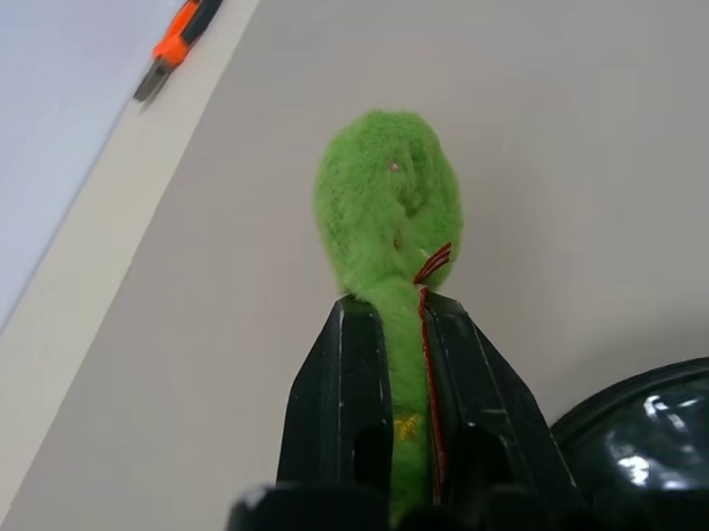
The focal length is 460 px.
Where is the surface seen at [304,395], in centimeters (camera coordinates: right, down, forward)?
(-0.7, 1.9, 6.6)

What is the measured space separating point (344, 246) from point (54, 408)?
309 millimetres

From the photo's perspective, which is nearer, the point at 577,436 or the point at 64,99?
the point at 577,436

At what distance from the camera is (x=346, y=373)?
65 millimetres

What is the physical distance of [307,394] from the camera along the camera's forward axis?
66mm

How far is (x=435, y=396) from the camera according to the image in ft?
0.223

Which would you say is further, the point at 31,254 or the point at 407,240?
the point at 31,254

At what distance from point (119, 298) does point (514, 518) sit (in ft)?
1.116

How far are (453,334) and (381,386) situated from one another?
0.058 feet

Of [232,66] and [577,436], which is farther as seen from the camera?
[232,66]

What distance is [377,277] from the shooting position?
9.2cm

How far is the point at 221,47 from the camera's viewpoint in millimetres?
432

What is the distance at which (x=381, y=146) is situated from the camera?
0.331ft

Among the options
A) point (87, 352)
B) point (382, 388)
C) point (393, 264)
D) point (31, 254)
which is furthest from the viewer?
point (31, 254)

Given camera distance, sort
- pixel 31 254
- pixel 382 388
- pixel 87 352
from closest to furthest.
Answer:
pixel 382 388 → pixel 87 352 → pixel 31 254

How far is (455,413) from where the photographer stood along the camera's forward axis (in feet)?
0.204

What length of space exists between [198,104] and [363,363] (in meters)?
0.399

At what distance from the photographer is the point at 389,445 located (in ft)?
0.199

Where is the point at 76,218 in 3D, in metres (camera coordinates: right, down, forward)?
(-0.277, -0.047, 0.448)

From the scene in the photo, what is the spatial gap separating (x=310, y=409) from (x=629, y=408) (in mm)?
99

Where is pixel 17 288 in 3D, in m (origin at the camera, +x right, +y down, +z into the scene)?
(-0.325, 0.022, 0.433)

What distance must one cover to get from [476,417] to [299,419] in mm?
24

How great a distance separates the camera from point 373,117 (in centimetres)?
10.7
